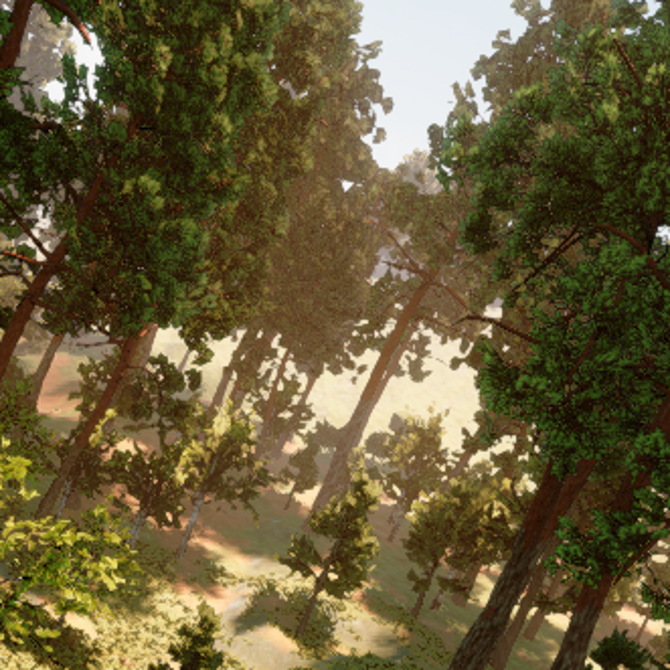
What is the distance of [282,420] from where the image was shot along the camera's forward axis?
54456 mm

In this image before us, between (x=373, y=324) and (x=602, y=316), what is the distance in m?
36.7

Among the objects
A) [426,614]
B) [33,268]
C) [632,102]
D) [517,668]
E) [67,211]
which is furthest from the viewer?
[426,614]

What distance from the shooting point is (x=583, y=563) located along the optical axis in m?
13.0

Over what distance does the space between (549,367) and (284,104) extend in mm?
27118

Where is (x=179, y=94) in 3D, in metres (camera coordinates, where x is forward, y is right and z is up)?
(18.93, -4.40, 6.42)

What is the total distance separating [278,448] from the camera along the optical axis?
65.6 m

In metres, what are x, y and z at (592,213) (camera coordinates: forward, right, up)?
(20.95, 7.52, 3.35)

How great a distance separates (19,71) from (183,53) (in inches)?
177

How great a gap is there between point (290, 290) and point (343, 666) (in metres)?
33.2

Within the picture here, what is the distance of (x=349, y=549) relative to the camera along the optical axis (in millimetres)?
30424

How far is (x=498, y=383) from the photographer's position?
55.4 ft

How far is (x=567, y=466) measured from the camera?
1837 cm

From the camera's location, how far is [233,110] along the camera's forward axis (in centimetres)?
2160

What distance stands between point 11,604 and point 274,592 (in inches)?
953

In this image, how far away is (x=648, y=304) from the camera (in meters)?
15.2

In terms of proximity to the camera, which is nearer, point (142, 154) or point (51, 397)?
point (142, 154)

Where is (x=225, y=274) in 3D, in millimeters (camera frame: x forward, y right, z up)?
(35107, -5960, 2955)

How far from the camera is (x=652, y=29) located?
68.7ft

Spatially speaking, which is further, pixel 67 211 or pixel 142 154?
pixel 67 211

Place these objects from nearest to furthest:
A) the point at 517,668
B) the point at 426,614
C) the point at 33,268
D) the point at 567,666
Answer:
the point at 567,666
the point at 33,268
the point at 517,668
the point at 426,614

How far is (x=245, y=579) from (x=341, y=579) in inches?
320

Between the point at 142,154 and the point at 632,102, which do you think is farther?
the point at 142,154
